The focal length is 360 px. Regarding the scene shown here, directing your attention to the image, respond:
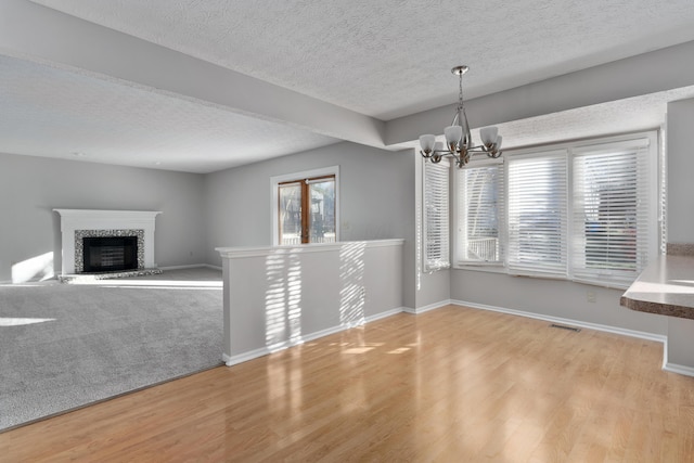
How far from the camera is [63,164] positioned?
301 inches

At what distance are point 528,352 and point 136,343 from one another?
3.95m

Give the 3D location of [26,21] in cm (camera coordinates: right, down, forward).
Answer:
(-189, -124, 211)

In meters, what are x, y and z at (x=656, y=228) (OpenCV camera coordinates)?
(3.28, -0.03, 3.79)

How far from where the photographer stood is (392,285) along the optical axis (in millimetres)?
4926

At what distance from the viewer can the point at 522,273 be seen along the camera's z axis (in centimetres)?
477

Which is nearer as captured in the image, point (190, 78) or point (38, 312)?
point (190, 78)

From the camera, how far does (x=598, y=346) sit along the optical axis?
3.62m

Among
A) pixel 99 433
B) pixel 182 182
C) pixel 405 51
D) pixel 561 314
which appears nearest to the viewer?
pixel 99 433

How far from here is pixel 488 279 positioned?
511cm

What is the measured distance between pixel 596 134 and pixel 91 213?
9311mm

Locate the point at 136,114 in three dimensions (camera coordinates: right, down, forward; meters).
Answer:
(-2.61, -1.45, 4.41)

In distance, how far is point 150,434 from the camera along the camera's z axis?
217 centimetres

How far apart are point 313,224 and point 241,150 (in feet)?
6.14

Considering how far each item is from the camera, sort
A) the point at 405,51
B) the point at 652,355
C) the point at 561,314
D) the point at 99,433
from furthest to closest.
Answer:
the point at 561,314 > the point at 652,355 > the point at 405,51 > the point at 99,433

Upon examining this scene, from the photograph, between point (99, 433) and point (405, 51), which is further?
point (405, 51)

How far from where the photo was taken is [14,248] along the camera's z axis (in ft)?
23.5

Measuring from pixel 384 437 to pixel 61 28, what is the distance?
10.5 feet

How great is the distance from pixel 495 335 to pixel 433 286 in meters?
1.33

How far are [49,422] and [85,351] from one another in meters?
1.31

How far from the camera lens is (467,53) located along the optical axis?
2.83m

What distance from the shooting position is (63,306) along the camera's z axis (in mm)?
5227

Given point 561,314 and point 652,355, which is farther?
point 561,314
